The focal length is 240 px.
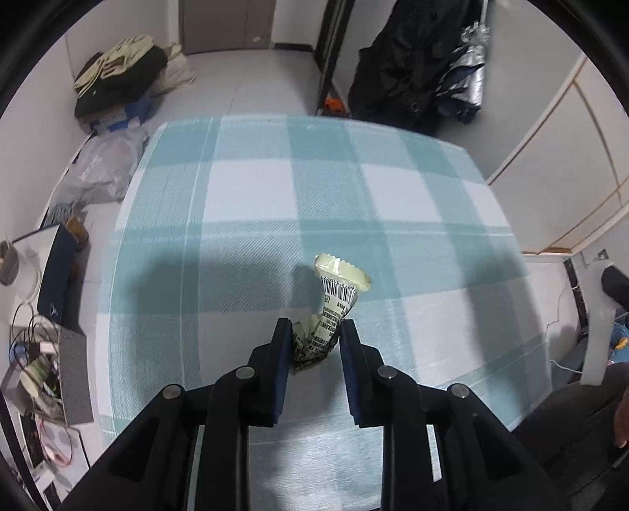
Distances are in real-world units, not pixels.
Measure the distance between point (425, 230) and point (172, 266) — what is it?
0.696 feet

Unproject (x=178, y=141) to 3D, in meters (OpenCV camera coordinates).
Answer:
(-0.142, -0.133, 0.200)

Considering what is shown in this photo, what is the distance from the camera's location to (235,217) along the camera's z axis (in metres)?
0.175

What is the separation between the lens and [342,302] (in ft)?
0.389

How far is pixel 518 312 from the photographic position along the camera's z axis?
0.619 feet

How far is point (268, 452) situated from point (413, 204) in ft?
0.779

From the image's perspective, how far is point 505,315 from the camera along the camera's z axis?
18.5 centimetres

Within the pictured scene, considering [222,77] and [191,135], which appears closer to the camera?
[191,135]

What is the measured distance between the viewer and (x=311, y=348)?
4.40 inches

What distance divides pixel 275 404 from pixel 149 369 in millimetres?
107

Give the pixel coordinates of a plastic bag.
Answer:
[98,169]

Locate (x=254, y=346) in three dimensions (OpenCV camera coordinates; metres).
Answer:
(-0.036, 0.048, 0.141)

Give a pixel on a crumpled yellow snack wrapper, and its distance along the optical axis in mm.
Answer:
(330, 311), 115 mm

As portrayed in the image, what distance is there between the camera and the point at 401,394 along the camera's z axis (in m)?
0.066

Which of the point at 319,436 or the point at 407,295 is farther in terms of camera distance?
the point at 407,295

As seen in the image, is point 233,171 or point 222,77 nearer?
point 233,171

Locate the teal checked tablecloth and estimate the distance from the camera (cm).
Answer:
(275,189), 19.3 cm

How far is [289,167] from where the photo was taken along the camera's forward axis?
207 millimetres

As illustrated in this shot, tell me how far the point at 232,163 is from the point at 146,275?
0.123m

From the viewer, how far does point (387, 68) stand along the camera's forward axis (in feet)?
1.014

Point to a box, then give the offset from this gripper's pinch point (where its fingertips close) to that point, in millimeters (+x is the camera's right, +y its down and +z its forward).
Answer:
(134, 112), offset (-830, -759, 583)
